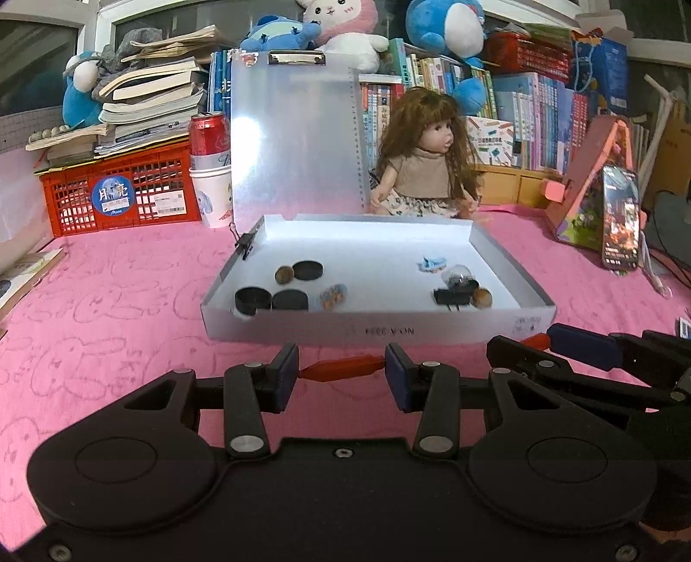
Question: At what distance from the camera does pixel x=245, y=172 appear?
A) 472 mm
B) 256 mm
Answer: A

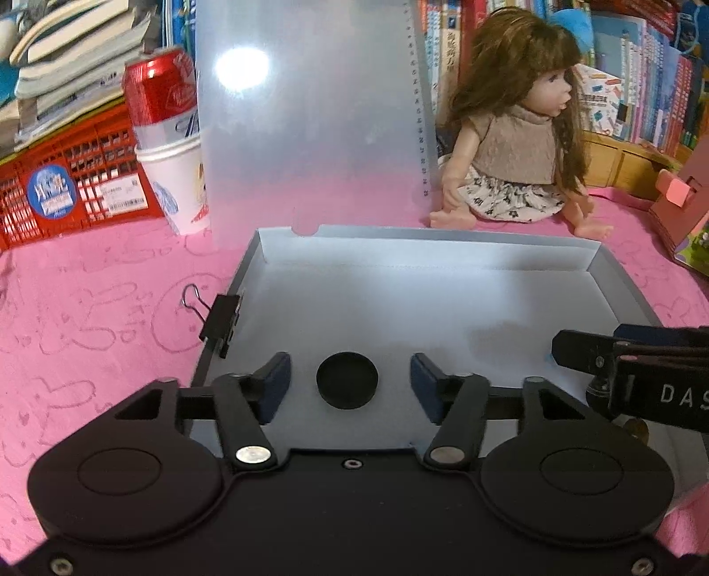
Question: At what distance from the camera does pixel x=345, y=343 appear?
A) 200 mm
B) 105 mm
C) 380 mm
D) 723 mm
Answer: A

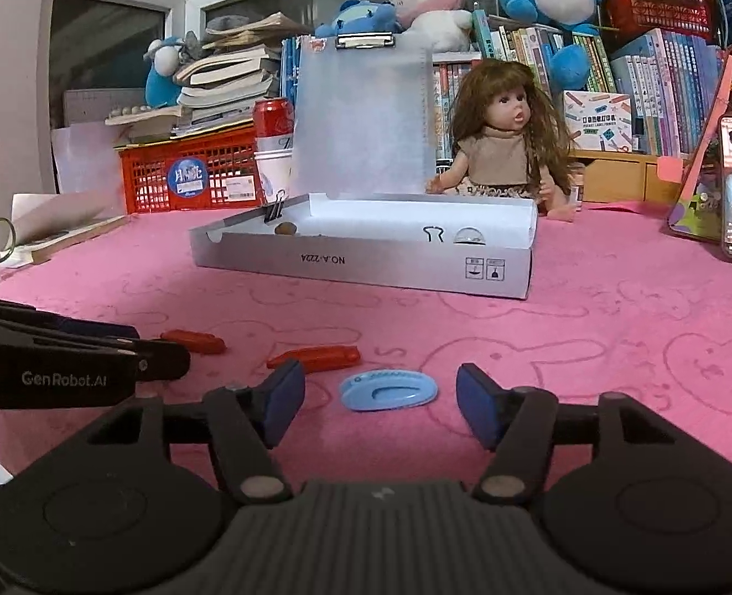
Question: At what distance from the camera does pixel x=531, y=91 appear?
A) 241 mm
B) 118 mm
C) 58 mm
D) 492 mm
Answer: D

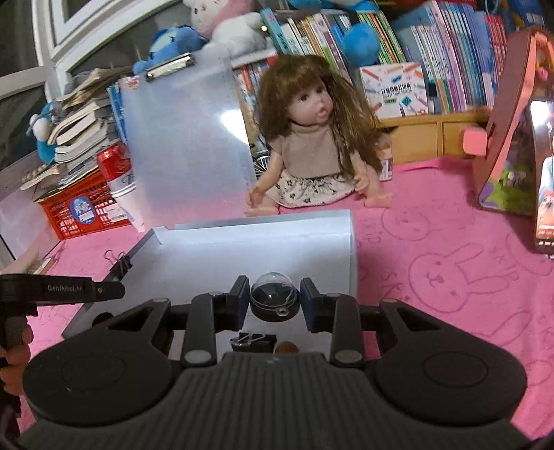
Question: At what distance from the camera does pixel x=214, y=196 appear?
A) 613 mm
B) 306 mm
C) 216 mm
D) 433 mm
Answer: D

